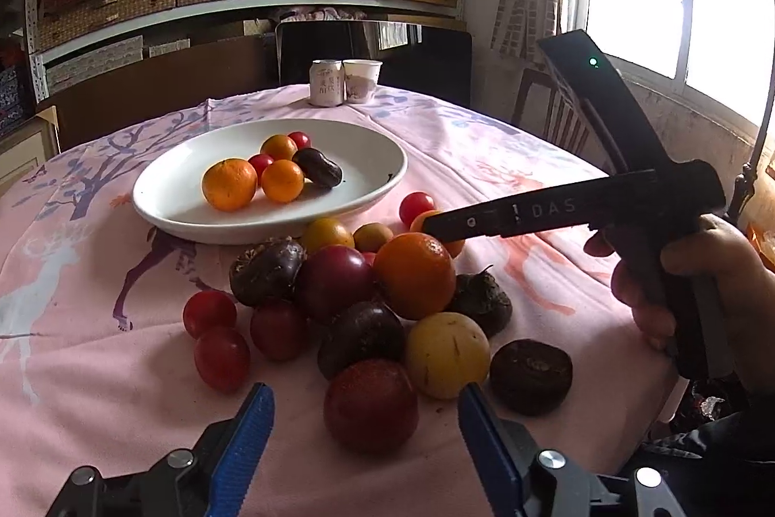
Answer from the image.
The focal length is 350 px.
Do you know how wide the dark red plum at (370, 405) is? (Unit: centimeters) About 3.7 cm
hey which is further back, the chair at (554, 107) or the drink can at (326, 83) The chair
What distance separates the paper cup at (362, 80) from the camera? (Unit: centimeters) About 56.7 cm
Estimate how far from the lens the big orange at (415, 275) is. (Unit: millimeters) About 165 mm
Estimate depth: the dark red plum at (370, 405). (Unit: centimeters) About 12.7 cm
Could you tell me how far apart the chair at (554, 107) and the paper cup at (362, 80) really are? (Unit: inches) About 24.9 in
